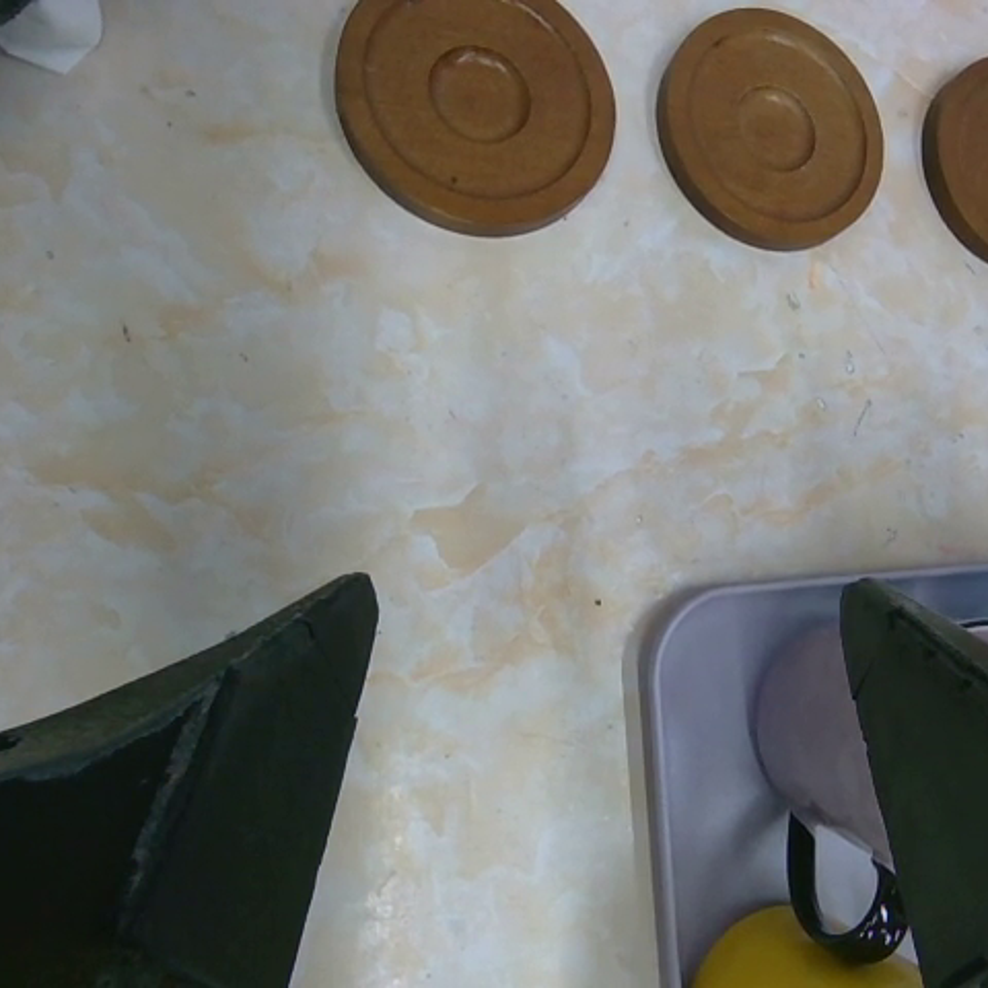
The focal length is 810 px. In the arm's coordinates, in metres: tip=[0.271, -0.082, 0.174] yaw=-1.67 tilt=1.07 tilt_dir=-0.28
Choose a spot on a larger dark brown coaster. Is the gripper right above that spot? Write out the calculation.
Larger dark brown coaster: at (476, 103)
Going straight down, the gripper lands at: (480, 618)
Gap right in the picture ≈ -0.010 m
Gap up in the picture ≈ 0.199 m
Picture right, in the arm's axes = (cos(yaw), sin(yaw)) = (cos(-1.67), sin(-1.67)) = (-0.099, -0.995)
Picture up, in the arm's axes = (-sin(yaw), cos(yaw)) = (0.995, -0.099)
Move = gap right · picture right + gap up · picture up = -0.010 · (-0.099, -0.995) + 0.199 · (0.995, -0.099) = (0.199, -0.010) m
Goal = tip + move = (0.271, -0.082) + (0.199, -0.010) = (0.470, -0.092) m
Distance to move = √(0.199² + (-0.010)²) = 0.199 m
Lined up (within 0.02 m)? 0.199 ≥ 0.02, so no
